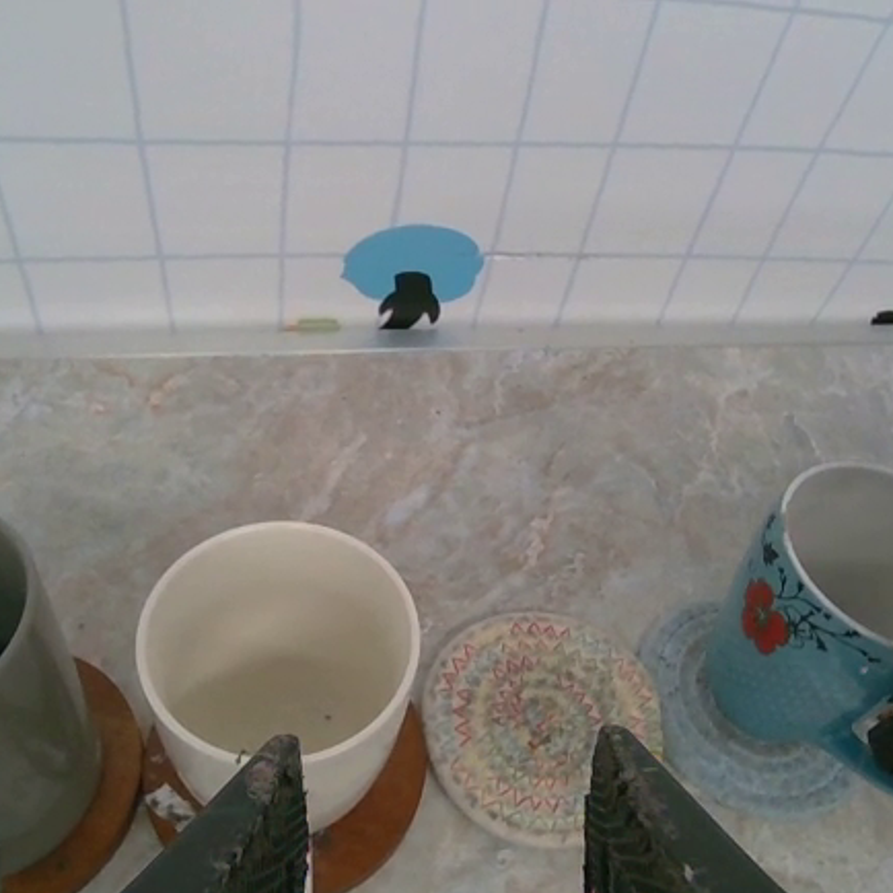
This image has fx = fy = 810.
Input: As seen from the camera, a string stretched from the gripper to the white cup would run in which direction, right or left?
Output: Left
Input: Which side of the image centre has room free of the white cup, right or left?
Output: Right
